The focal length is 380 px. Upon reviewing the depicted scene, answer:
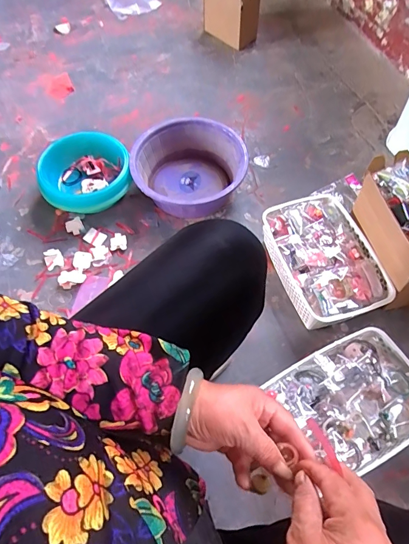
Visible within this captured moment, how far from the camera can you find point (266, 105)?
3.923 ft

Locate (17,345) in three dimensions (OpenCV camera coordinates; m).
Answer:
(-0.153, 0.060, 0.307)

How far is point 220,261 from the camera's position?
1.390 ft

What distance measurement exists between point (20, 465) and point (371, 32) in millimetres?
1595

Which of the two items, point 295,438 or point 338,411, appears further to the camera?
point 338,411

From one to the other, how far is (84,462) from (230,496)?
594 millimetres

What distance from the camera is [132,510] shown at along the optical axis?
21.8cm

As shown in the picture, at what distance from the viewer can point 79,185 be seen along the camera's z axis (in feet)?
3.332

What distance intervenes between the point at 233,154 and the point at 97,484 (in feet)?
2.975

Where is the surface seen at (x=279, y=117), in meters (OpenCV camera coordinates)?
(0.229, -0.471, 1.148)

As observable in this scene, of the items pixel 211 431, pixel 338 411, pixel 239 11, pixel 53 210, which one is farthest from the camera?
pixel 239 11

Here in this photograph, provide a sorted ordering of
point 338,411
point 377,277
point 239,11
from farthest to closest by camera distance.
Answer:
point 239,11
point 377,277
point 338,411

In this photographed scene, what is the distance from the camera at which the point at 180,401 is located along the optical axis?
0.326 metres

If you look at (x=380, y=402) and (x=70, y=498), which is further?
(x=380, y=402)

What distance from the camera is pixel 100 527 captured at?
7.59 inches

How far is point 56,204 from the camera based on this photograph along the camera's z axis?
930mm

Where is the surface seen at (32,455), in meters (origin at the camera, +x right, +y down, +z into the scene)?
(-0.087, 0.093, 0.191)

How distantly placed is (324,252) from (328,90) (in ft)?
2.232

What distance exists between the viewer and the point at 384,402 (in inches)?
26.27

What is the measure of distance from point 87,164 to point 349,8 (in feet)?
3.622

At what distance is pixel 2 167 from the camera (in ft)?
3.605

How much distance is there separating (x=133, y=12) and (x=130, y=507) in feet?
5.198

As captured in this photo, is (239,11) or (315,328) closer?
(315,328)
